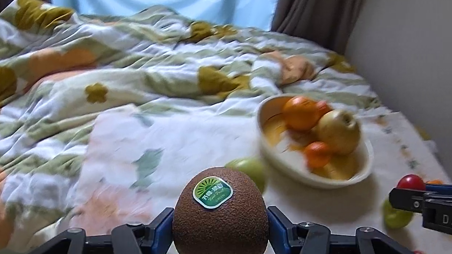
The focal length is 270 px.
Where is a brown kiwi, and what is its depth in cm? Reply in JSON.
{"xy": [228, 237], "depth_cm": 11.6}
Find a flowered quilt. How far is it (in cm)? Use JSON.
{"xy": [15, 111], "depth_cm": 62.0}
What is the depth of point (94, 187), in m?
0.292
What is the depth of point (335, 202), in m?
0.340
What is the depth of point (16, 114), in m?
0.616
